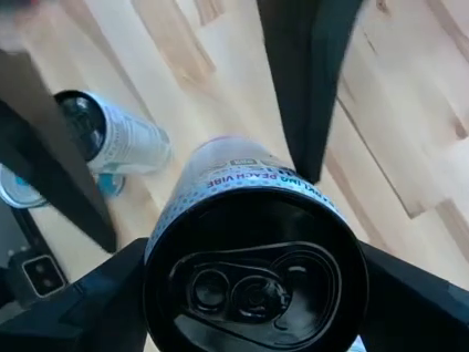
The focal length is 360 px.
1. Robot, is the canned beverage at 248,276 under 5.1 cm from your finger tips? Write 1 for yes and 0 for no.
1
